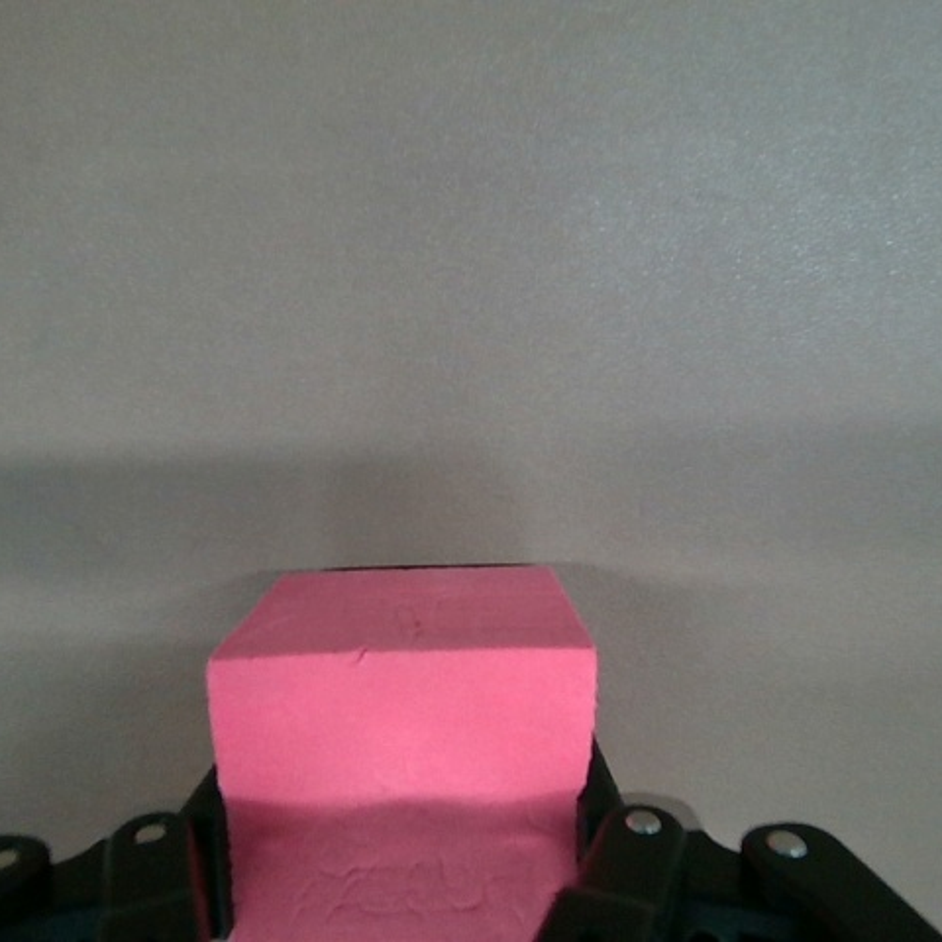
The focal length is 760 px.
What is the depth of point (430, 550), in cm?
18.6
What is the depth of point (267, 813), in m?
0.119
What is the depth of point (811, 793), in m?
0.197
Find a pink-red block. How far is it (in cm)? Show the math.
Position in the image: (403, 715)
Edges: (216, 754), (589, 754)
Size in the image = 589 - 216 = 373 px
Actual size: about 5.8 cm
Depth = focal length * actual size / size in the image = 760 * 5.8 / 373 = 11.8 cm
